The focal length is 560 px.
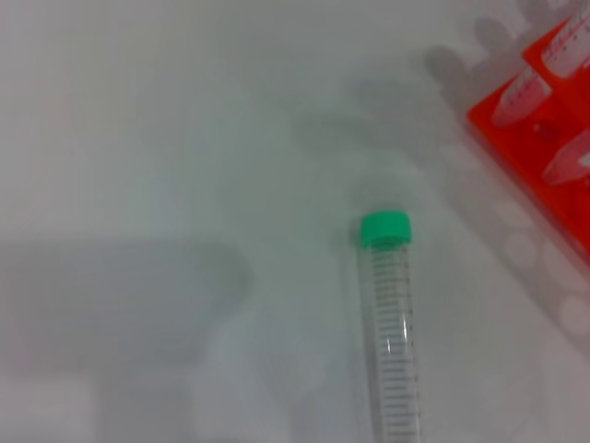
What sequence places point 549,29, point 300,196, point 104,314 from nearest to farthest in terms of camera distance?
1. point 104,314
2. point 300,196
3. point 549,29

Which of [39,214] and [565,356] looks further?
[565,356]

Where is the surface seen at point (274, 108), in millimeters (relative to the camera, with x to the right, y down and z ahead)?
(-7, -53, 260)

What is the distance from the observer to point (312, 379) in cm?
22.2

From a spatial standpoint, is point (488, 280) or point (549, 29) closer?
point (488, 280)

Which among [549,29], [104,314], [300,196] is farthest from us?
[549,29]

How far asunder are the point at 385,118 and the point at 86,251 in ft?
0.49

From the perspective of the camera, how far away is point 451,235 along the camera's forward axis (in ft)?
0.84

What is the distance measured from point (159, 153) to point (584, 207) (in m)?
0.20

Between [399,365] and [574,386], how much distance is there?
0.08m

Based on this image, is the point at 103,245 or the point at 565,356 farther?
the point at 565,356

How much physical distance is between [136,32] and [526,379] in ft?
0.75

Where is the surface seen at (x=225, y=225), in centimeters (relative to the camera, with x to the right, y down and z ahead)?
(-2.7, 0.1, 23.6)

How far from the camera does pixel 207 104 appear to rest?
9.96 inches

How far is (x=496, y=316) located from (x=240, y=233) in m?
0.12

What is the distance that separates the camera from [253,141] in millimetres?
252

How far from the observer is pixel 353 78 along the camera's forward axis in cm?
27.5

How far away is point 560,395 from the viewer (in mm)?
242

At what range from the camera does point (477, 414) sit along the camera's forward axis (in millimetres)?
232

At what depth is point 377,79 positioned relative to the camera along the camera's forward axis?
27.8 centimetres

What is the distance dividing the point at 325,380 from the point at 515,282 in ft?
0.33

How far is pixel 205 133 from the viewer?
0.25 meters

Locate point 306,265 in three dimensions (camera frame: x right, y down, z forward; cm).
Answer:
(0.8, 1.8, 23.7)
